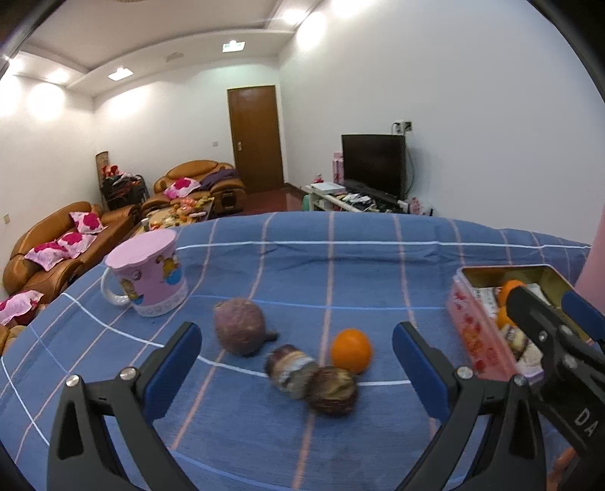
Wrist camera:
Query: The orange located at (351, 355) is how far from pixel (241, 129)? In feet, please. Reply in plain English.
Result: About 14.1 feet.
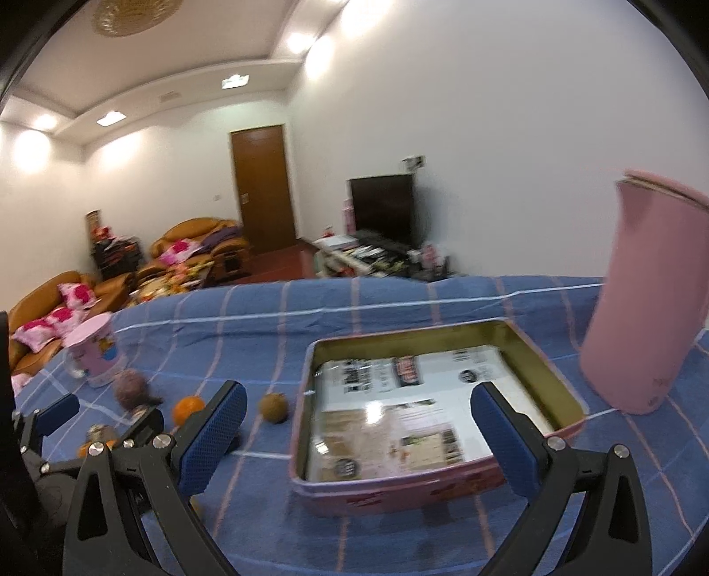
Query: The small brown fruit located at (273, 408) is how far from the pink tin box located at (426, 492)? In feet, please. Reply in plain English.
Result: About 0.5 feet.
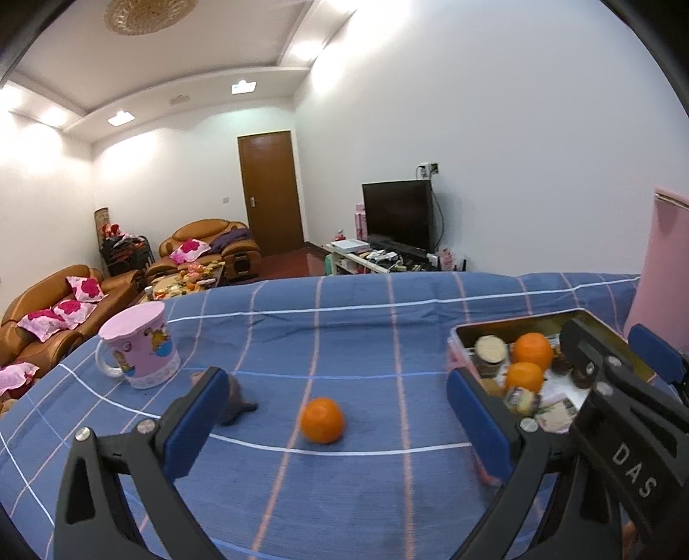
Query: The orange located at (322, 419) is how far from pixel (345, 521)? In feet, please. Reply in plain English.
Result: About 0.3 feet.
